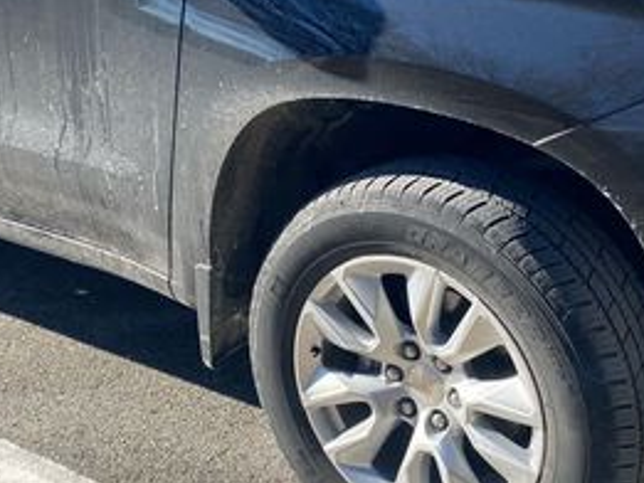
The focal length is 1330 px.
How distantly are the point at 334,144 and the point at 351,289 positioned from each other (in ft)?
1.14

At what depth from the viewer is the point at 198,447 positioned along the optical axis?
333 cm

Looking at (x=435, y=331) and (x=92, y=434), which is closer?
(x=435, y=331)

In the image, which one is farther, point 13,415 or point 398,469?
point 13,415

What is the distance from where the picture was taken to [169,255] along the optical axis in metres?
3.03

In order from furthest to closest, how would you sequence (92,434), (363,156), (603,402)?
1. (92,434)
2. (363,156)
3. (603,402)

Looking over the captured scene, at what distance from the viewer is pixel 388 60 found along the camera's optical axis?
246 cm

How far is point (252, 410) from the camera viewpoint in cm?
351

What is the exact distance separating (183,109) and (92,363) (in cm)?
115

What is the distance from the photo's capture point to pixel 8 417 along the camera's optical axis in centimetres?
345

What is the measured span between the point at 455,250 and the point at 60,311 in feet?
6.22

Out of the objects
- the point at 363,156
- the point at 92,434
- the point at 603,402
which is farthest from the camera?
the point at 92,434

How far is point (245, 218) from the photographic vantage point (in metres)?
2.91

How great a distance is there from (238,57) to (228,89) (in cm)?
7

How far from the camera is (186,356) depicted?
3783 millimetres

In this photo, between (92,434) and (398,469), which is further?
(92,434)

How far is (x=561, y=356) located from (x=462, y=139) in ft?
1.63

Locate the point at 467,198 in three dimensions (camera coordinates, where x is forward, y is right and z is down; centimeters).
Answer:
(246, 27, -8)

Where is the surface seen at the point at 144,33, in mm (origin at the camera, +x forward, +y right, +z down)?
(2853, -385, -451)

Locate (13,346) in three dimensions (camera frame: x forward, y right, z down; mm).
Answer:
(3832, -884, 299)

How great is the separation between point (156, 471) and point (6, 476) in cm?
35

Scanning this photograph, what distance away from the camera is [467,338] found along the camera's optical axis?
2.56 metres

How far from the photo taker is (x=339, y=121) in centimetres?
275
